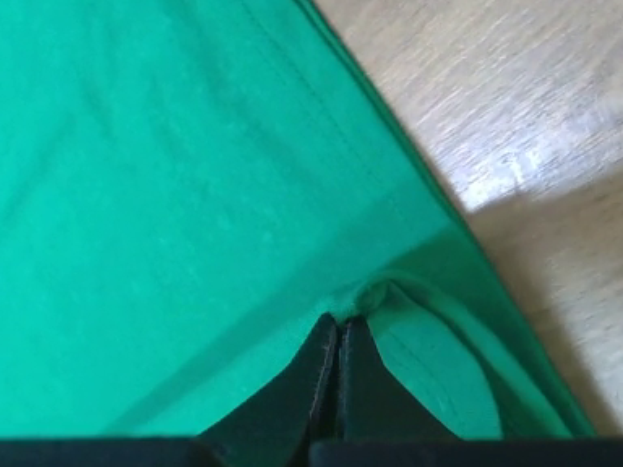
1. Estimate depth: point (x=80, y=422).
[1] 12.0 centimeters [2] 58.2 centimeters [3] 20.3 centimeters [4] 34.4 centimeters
[4]
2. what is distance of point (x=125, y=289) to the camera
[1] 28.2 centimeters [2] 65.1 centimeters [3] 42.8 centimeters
[1]
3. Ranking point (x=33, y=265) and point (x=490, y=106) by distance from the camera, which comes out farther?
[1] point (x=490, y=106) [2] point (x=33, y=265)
[2]
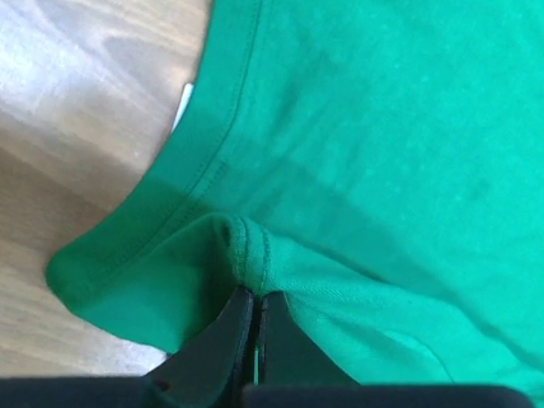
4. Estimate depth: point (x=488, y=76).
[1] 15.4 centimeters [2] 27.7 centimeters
[2]
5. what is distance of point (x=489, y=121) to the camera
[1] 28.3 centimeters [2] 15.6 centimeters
[1]
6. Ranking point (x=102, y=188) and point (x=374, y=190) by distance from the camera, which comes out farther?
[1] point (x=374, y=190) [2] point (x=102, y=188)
[1]
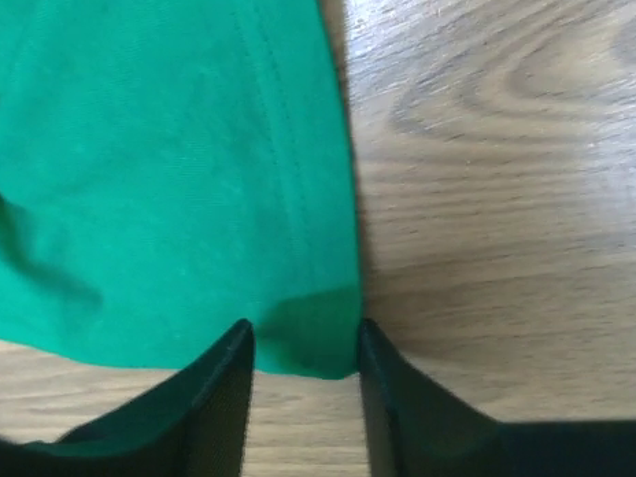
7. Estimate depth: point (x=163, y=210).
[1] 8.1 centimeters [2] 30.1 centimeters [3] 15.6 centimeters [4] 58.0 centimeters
[3]
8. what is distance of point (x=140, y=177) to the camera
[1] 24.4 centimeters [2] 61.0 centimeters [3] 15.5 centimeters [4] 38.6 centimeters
[3]
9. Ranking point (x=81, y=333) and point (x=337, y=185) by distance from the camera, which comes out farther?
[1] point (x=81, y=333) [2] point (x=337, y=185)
[1]
